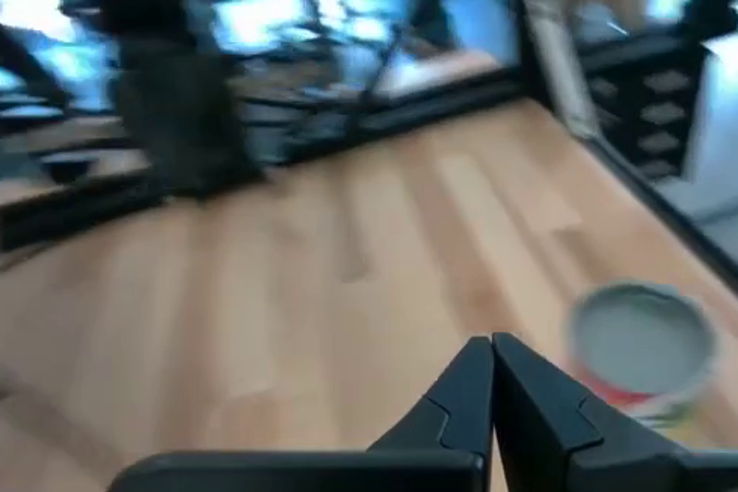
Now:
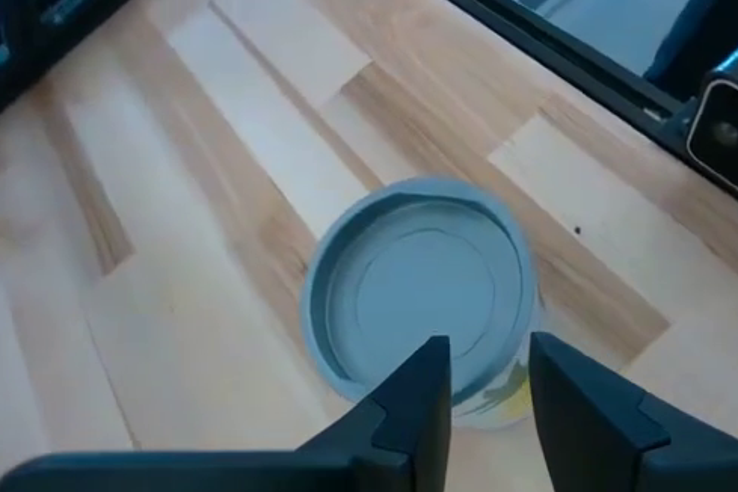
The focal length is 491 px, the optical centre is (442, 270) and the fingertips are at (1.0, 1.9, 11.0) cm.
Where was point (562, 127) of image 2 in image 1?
[716, 310]
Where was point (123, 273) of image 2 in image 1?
[360, 286]
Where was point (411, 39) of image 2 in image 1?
[613, 220]
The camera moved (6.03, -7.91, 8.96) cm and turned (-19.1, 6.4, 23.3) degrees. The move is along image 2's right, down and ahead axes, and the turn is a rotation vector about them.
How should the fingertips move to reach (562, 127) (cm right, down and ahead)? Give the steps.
In image 1: (716, 310)
Lens distortion: small
With the camera's turn undone = (716, 310) rotated by (19.1, -6.4, -23.3) degrees = (624, 46)
Shift in y = 46 - 127 = -81 px
Pixels from centre = 46 - 270 = -224 px
Depth = (focal length · move down - pixels from centre · move ahead) / shift = (491 · (-7.91) - (-224) · 8.96) / (-81) = (-3883.81 - (-2007.04)) / (-81) = -1876.77 / (-81) = 23.2 cm
Right of the camera = (x - centre x) · depth / focal length = (562 - 442) · 23.2 / 491 = 5.7 cm
Down from the camera = (y - centre y) · depth / focal length = (127 - 270) · 23.2 / 491 = -6.8 cm
From the fingertips = (right, down, depth) - fingertips = (5.7, -6.8, 23.2) - (1.0, 1.9, 11.0) = (4.7, -8.7, 12.2) cm
Between the fingers? no
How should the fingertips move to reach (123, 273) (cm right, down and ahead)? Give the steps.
In image 1: (360, 286)
Lens distortion: small
With the camera's turn undone = (360, 286) rotated by (19.1, -6.4, -23.3) degrees = (279, 166)
Shift in x = 279 - 123 = 156 px
Pixels from centre = 279 - 442 = -163 px
Depth = (focal length · move right - pixels from centre · move ahead) / shift = (491 · 6.03 - (-163) · 8.96) / 156 = (2960.73 - (-1460.48)) / 156 = 4421.21 / 156 = 28.3 cm
Right of the camera ≈ -18.6 cm
Down from the camera ≈ 0.2 cm
From the fingertips = (right, down, depth) - fingertips = (-18.6, 0.2, 28.3) - (1.0, 1.9, 11.0) = (-19.6, -1.7, 17.3) cm
Between the fingers? no
